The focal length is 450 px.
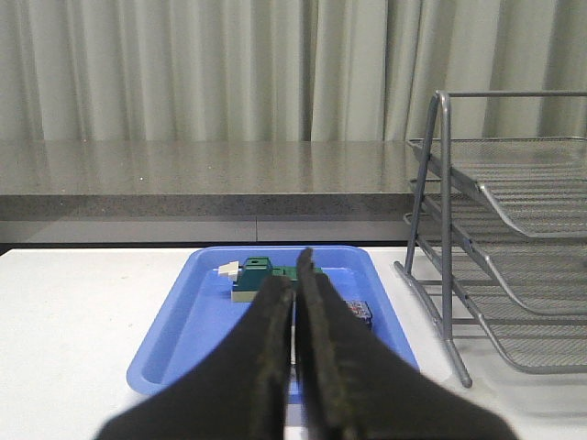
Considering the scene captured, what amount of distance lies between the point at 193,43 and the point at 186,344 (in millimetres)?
988

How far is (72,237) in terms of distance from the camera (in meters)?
0.771

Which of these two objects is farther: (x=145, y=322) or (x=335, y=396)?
(x=145, y=322)

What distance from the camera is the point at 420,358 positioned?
0.473 metres

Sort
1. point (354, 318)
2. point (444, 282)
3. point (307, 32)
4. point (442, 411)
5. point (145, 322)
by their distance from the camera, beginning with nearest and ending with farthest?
point (442, 411)
point (354, 318)
point (444, 282)
point (145, 322)
point (307, 32)

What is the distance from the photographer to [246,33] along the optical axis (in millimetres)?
1246

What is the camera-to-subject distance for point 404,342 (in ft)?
1.467

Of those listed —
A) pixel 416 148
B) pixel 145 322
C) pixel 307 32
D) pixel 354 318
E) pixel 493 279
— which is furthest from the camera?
pixel 307 32

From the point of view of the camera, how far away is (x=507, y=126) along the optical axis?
4.502 feet

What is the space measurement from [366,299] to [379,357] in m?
0.507

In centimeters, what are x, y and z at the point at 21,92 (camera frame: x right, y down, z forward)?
(-79.0, -31.2, 131.4)

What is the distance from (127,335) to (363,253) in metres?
0.336

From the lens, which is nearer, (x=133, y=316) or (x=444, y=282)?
(x=444, y=282)

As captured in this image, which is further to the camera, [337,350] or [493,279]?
[493,279]

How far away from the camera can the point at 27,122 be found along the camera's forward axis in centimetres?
133.9

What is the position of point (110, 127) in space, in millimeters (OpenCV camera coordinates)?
(-546, -213, 1344)

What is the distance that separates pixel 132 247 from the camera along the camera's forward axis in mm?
769

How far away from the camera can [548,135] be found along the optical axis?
1.350 m

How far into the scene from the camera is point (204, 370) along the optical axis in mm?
72

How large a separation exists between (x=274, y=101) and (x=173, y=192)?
662 millimetres

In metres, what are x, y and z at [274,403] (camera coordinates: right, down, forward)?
(-0.003, 0.032, 0.071)

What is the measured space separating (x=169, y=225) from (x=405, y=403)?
2.423 feet

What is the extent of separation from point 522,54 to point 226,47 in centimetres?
84.6
